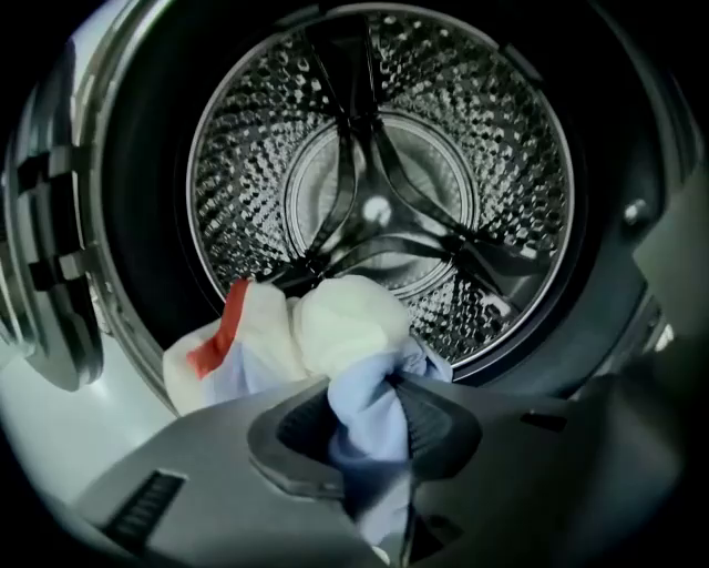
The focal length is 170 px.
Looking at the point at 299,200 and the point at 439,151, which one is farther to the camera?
the point at 299,200

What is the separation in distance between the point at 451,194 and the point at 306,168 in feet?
1.26

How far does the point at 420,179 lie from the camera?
0.36 metres

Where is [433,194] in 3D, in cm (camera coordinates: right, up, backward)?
(19.3, 22.4, -36.5)

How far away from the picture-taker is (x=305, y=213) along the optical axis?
44.1cm

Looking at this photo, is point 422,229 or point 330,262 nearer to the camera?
point 422,229

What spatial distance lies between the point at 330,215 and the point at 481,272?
0.39 meters

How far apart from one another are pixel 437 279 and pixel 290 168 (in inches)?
19.60

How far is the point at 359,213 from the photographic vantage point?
0.43 m

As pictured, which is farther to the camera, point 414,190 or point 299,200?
point 299,200

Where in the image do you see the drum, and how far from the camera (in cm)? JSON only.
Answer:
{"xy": [381, 188], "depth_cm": 39.0}

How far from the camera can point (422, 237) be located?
0.42 metres

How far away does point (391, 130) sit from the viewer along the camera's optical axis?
1.041ft

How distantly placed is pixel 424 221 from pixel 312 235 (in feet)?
1.02

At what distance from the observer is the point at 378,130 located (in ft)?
1.06

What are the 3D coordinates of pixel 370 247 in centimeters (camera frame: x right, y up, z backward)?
(4.0, 10.3, -45.8)

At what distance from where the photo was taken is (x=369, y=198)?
1.335 ft

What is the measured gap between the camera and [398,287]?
48.6cm
